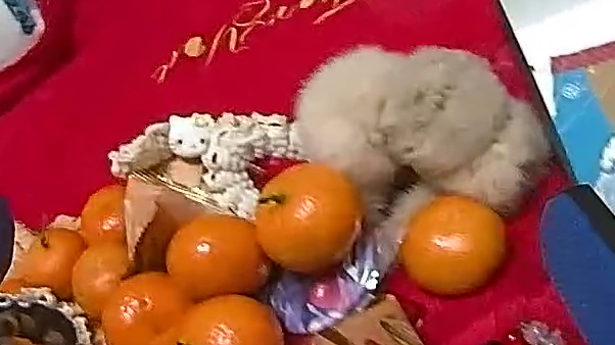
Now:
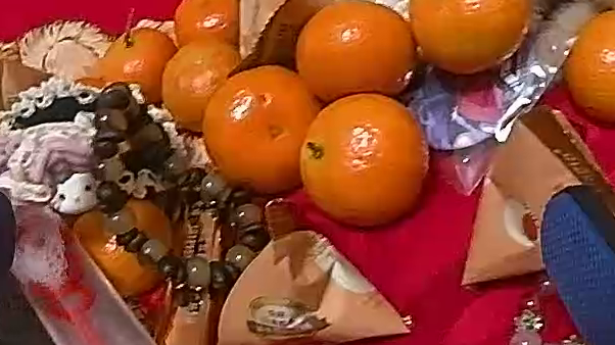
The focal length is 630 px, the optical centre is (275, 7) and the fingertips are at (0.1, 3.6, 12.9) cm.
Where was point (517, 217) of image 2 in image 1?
out of view
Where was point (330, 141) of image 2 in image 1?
[195, 339]
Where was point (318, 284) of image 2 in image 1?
out of view
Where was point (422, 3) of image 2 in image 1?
[261, 218]
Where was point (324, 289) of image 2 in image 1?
out of view
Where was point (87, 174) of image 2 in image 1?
out of view
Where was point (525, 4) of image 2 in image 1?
[353, 209]
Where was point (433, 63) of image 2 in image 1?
[281, 264]
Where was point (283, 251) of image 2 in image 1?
out of view
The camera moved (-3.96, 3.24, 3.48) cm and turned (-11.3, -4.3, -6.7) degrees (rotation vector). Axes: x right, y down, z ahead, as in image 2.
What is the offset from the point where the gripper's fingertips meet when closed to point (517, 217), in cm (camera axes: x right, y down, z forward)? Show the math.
Same point in image 1: out of view, so can't triangulate
Depth by eye ≈ 14.0 cm
Right of the camera ≈ 5.9 cm
Down from the camera ≈ 5.2 cm
From the fingertips = (right, down, depth) − fingertips = (5.9, 5.2, 14.0) − (0.1, 3.6, 12.9) = (5.8, 1.6, 1.1) cm
Between the fingers? no
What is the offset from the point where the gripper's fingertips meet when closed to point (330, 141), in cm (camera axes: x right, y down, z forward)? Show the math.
Same point in image 1: (195, 339)
Lens distortion: too large to triangulate
Depth by eye ≈ 18.2 cm
Right of the camera = (x − centre x) × depth / focal length = (330 − 275) × 18.2 / 630 = 1.6 cm
Down from the camera = (y − centre y) × depth / focal length = (141 − 7) × 18.2 / 630 = 3.9 cm
From the fingertips = (right, down, depth) − fingertips = (1.6, 3.9, 18.2) − (0.1, 3.6, 12.9) = (1.5, 0.3, 5.3) cm
Between the fingers? no
